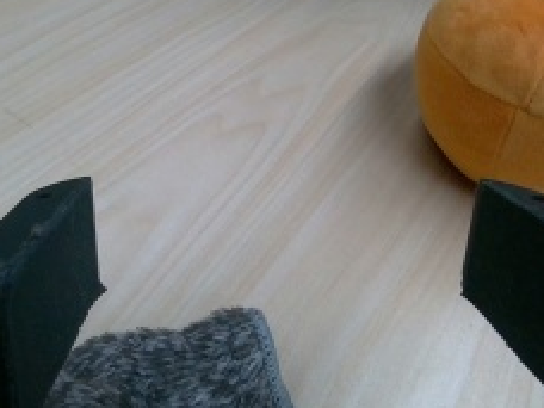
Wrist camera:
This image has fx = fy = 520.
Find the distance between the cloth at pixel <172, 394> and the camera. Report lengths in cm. 15.9 cm
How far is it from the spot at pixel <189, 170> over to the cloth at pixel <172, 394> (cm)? 10.7 cm
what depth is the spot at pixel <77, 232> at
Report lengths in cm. 8.5 cm
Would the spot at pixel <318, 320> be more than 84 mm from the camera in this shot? Yes
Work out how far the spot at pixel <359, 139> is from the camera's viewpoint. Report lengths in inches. 10.6 in
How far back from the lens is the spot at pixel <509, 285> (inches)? 3.6 in
